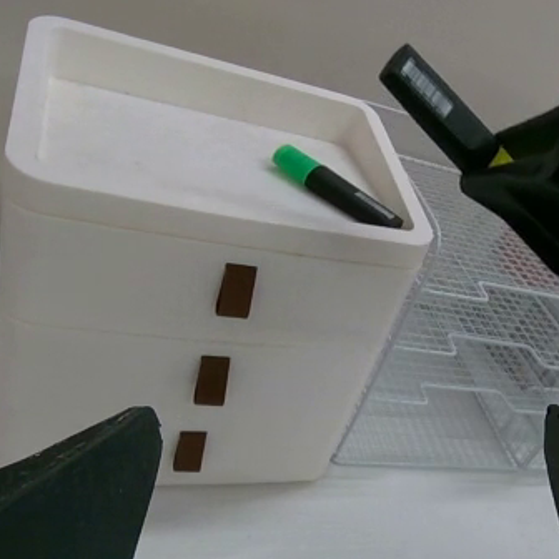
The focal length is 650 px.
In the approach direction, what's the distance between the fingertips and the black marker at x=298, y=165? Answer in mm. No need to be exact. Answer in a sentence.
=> The black marker at x=298, y=165 is 317 millimetres ahead.
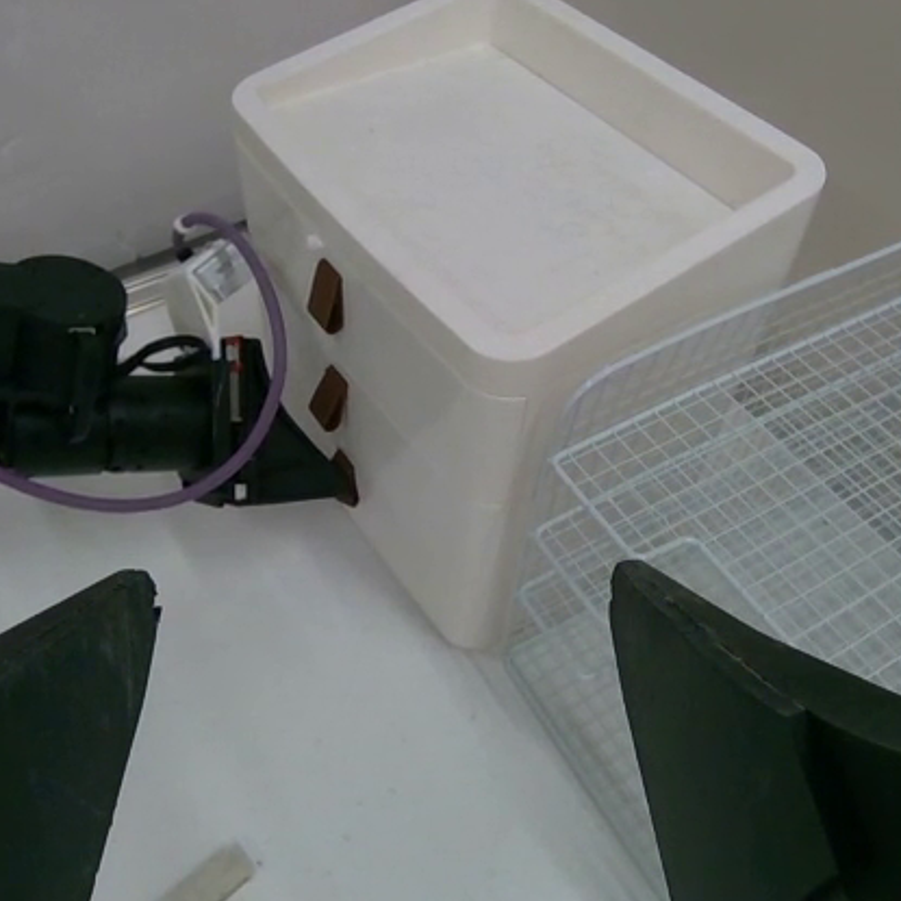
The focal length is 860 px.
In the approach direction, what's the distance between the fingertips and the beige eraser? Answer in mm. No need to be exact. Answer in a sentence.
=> The beige eraser is 50 millimetres ahead.
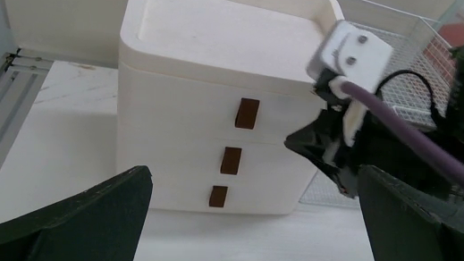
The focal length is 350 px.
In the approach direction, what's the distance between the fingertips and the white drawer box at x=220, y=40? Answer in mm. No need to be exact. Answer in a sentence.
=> The white drawer box at x=220, y=40 is 248 millimetres ahead.
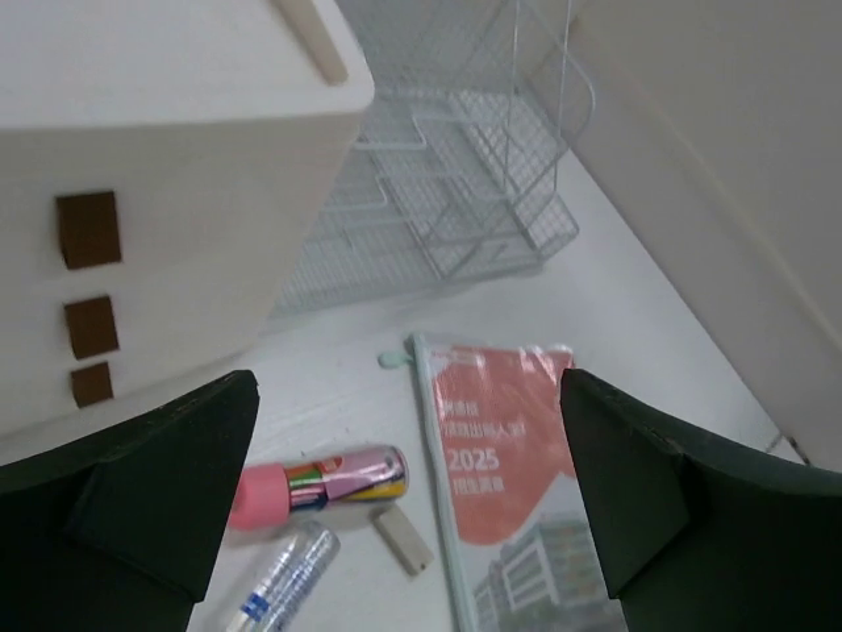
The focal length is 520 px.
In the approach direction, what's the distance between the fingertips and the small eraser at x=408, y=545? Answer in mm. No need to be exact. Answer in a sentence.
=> The small eraser at x=408, y=545 is 37 millimetres ahead.
